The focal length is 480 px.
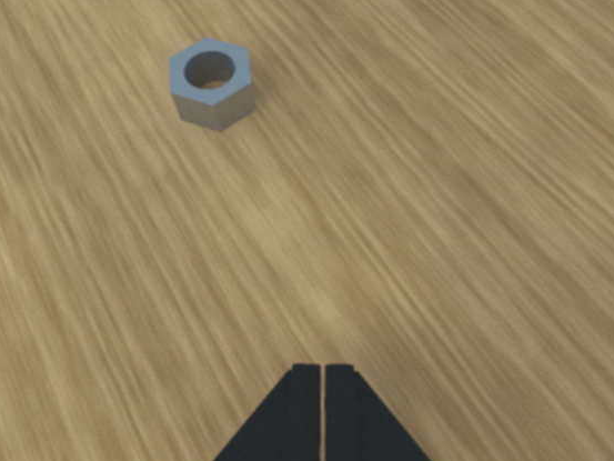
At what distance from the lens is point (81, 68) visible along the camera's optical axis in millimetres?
172

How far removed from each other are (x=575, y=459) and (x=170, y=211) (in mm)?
127

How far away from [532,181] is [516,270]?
1.25 inches

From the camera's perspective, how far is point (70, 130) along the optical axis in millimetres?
160

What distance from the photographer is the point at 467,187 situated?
149 mm

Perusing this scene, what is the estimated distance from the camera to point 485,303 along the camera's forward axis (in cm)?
13.2

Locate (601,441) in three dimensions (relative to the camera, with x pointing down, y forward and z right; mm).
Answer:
(52, 116, 73)

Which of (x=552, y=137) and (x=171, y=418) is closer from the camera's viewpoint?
(x=171, y=418)

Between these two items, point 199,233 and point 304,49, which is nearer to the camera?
point 199,233

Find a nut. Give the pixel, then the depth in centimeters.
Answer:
(207, 70), 16.4 centimeters

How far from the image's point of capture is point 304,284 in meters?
0.14

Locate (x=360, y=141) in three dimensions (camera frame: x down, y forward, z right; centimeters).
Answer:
(-2.9, 15.7, 1.8)

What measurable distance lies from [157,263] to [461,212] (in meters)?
0.09

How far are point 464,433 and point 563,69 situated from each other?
0.13m

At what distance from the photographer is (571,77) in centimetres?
16.8

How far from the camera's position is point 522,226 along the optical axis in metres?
0.14

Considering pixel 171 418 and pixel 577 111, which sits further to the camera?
pixel 577 111

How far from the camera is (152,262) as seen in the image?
0.455 feet
